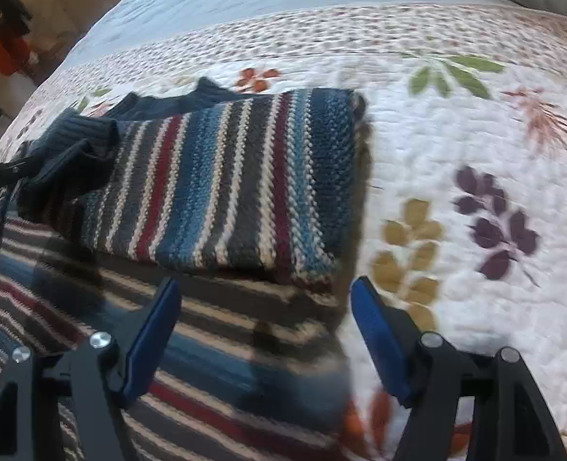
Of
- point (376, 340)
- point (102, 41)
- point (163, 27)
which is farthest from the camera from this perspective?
point (102, 41)

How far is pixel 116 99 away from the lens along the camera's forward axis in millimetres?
399

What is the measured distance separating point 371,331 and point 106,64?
0.73 meters

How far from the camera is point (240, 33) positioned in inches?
15.70

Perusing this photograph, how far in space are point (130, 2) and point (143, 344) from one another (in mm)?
1241

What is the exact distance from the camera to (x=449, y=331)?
153mm

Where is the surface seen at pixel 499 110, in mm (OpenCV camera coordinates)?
(206, -107, 205)

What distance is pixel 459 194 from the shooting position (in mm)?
189

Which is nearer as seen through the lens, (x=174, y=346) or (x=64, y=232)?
(x=174, y=346)

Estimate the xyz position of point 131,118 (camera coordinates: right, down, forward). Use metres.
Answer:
(-0.194, -0.141, 0.320)

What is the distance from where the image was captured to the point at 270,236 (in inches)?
6.88

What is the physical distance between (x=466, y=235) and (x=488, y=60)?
22.7cm

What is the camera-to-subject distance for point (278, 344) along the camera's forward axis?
0.16 meters

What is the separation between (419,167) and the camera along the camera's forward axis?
8.18 inches

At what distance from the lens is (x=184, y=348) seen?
0.18 m

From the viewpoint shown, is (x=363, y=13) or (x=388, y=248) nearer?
(x=388, y=248)

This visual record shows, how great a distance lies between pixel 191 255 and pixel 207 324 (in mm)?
47
